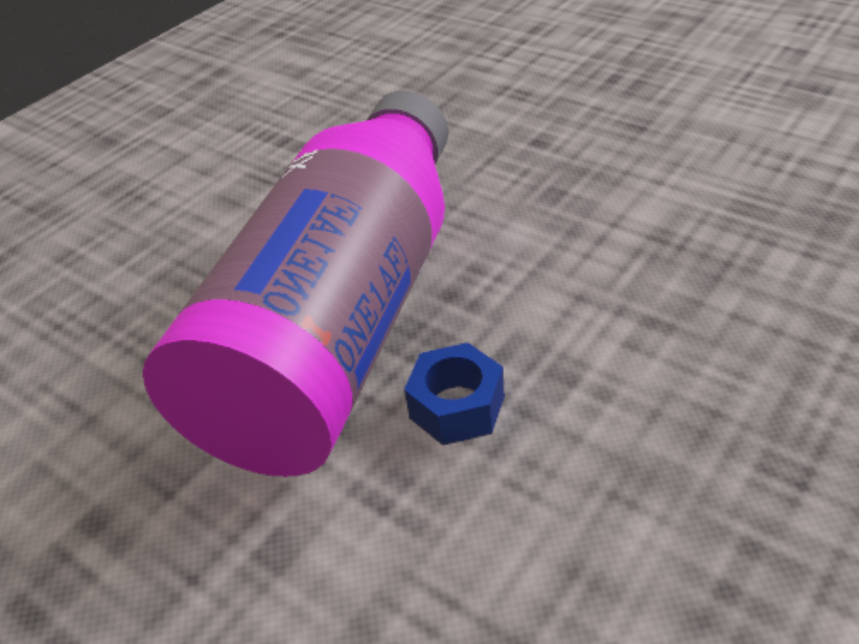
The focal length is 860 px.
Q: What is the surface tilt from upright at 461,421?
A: Around 0°
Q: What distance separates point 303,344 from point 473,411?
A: Around 0.053 m
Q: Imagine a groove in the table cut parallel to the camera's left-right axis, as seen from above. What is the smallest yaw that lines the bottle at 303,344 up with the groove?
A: Around 72°
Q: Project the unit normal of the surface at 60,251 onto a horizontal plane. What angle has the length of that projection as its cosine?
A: Around 90°
